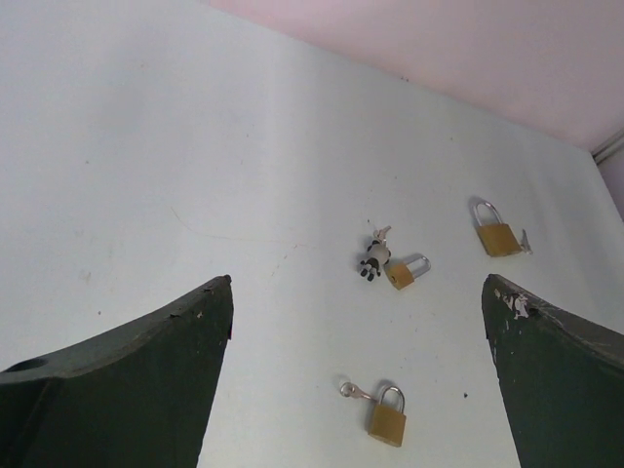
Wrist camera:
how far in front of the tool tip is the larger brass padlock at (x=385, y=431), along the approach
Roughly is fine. 4 cm
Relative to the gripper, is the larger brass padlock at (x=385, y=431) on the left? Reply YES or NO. NO
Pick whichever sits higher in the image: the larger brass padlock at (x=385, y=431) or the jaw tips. the jaw tips
